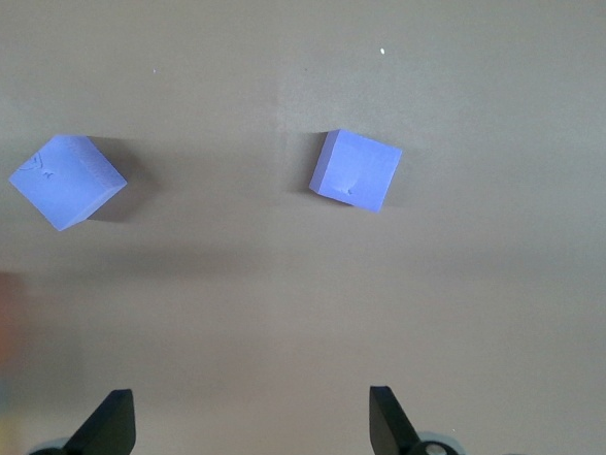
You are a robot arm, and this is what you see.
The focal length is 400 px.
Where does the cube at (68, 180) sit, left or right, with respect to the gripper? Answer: The answer is left.
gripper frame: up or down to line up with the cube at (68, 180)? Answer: It's up in the gripper's frame.
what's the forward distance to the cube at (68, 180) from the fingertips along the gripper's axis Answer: About 19.1 cm.
